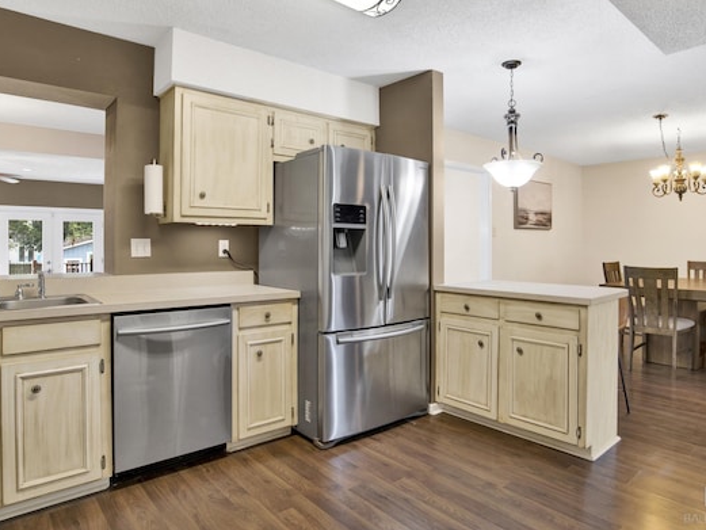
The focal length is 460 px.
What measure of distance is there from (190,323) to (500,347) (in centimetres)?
179

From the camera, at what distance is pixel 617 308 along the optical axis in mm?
2686

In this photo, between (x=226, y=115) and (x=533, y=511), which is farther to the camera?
(x=226, y=115)

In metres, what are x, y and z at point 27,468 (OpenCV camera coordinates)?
(-1.38, 0.86, 1.99)

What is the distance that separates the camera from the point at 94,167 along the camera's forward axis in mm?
6120

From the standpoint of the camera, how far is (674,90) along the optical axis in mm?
3565

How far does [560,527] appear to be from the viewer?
1.88m

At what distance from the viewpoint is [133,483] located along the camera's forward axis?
2284 mm

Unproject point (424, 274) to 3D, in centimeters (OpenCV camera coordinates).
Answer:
(50, 6, 317)

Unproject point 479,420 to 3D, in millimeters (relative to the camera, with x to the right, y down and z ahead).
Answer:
(826, 1018, 3002)

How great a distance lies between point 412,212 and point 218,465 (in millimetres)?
1908

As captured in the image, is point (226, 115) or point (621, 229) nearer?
point (226, 115)

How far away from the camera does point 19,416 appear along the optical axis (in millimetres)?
1968

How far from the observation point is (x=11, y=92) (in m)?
2.68

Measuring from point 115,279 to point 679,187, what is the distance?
501 cm

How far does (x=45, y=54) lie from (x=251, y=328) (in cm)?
189

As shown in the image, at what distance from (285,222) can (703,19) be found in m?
2.36

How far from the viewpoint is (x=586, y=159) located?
6.48 meters

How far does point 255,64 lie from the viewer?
2931 mm

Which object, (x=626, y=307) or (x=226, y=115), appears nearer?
(x=226, y=115)

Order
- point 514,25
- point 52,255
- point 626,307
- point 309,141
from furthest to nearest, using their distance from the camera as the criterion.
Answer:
point 52,255 > point 626,307 > point 309,141 > point 514,25

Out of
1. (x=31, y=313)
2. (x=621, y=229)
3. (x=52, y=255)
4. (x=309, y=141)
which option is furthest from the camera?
(x=52, y=255)

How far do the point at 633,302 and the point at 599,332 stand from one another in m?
2.28
